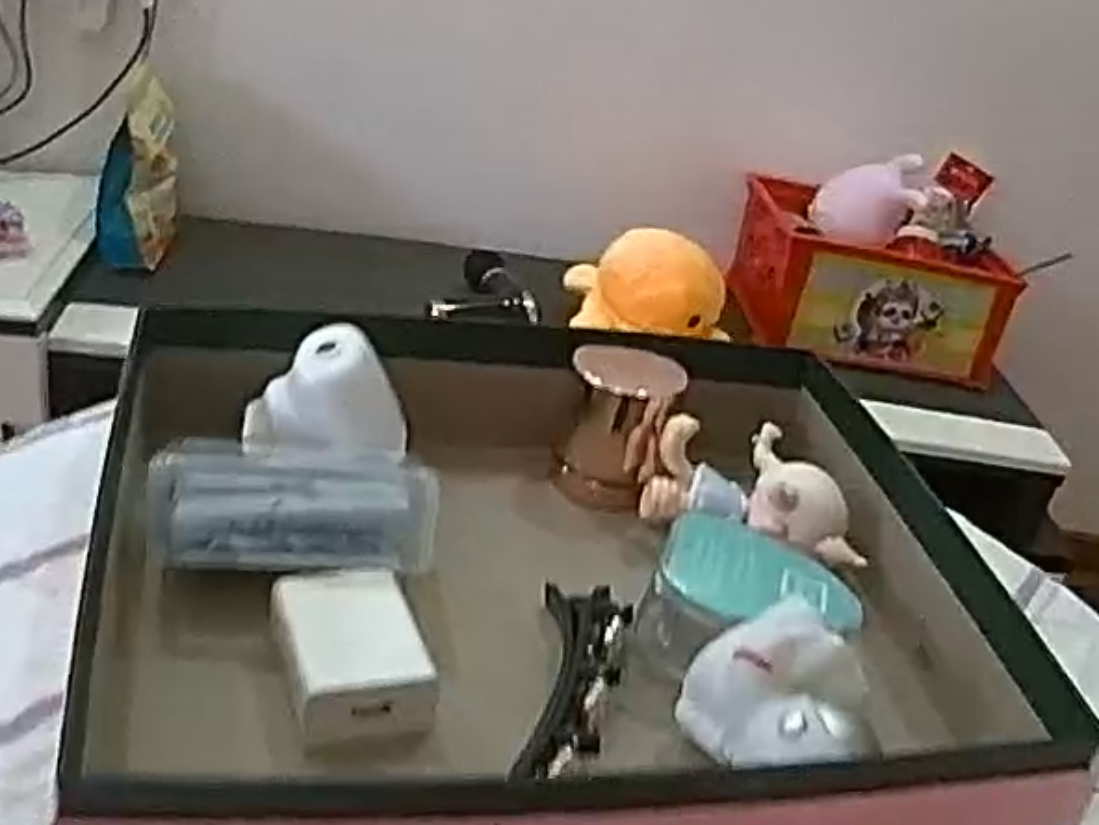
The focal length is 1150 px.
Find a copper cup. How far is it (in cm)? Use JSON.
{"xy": [632, 385], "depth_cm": 42.5}
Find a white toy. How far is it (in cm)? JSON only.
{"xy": [333, 392], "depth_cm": 39.1}
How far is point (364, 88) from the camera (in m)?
1.34
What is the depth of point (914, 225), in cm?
142.6
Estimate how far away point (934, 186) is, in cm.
143.4
